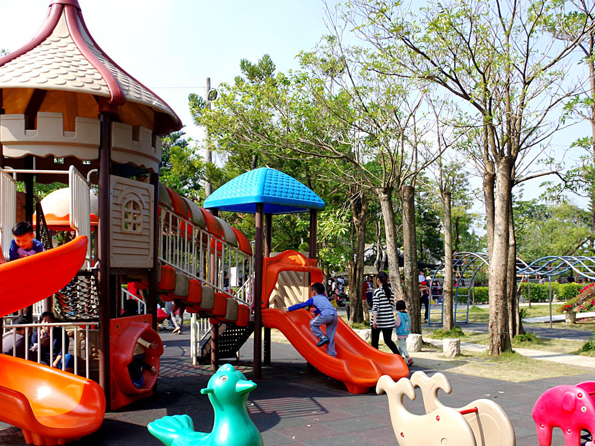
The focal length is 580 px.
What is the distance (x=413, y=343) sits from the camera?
47.1 ft

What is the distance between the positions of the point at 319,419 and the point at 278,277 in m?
4.45

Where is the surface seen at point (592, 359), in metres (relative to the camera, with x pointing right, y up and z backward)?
(6.81, -3.16, -12.94)

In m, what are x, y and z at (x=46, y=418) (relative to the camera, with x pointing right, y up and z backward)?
(-2.54, -1.99, -6.00)

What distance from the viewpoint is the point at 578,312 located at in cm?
2436

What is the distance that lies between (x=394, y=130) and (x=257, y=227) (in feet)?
24.6

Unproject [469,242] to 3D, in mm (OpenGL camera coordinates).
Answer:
(15573, -1748, -51925)

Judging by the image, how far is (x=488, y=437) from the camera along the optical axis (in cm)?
461

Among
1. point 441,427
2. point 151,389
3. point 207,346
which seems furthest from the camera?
point 207,346

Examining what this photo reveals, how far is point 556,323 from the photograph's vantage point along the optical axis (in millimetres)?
23115

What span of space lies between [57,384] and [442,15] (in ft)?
34.7

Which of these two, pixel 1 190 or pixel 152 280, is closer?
pixel 1 190

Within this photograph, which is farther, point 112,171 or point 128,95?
point 112,171

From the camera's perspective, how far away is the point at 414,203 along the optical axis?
16127mm

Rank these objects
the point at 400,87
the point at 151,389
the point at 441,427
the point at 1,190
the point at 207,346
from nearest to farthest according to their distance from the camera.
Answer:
the point at 441,427 → the point at 1,190 → the point at 151,389 → the point at 207,346 → the point at 400,87

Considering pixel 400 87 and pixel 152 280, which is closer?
pixel 152 280

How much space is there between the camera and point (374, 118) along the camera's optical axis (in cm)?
1624

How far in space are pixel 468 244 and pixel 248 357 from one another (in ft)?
138

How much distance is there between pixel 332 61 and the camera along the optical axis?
16366 millimetres

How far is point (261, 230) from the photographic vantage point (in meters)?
10.3

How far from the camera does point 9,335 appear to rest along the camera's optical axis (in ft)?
26.5

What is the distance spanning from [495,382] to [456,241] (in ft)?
106

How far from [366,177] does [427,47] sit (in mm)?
5018
